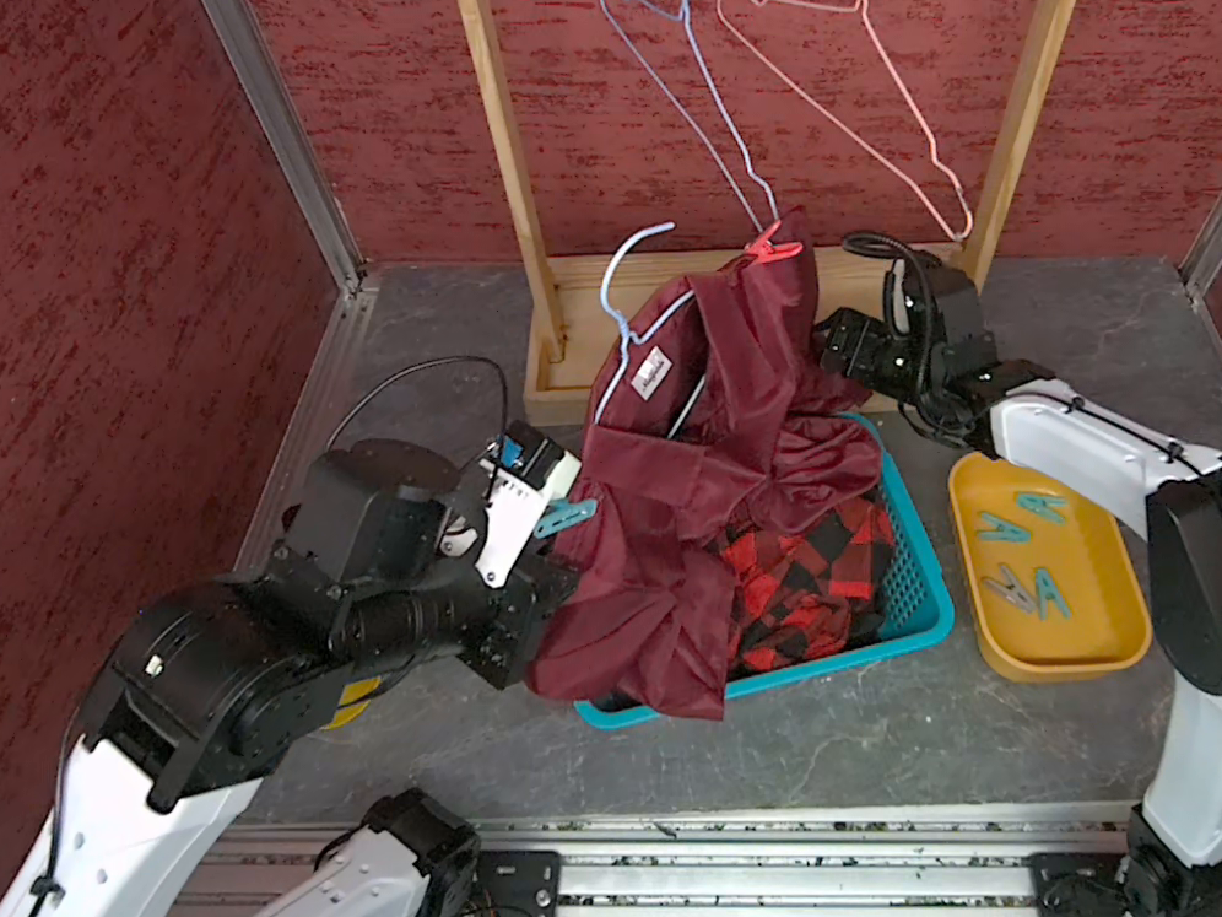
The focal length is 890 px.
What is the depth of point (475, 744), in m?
0.838
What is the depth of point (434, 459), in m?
0.480
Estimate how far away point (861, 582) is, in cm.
82.4
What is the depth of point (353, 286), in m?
1.250
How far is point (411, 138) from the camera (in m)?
1.101
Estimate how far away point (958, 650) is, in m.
0.898
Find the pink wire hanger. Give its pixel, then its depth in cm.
(958, 188), 77.7 cm
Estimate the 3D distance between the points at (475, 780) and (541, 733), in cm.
6.9
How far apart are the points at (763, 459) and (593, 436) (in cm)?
25.7
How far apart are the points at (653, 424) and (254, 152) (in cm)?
67.5
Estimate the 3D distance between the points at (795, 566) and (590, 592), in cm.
25.3
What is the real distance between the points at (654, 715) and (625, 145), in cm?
67.5
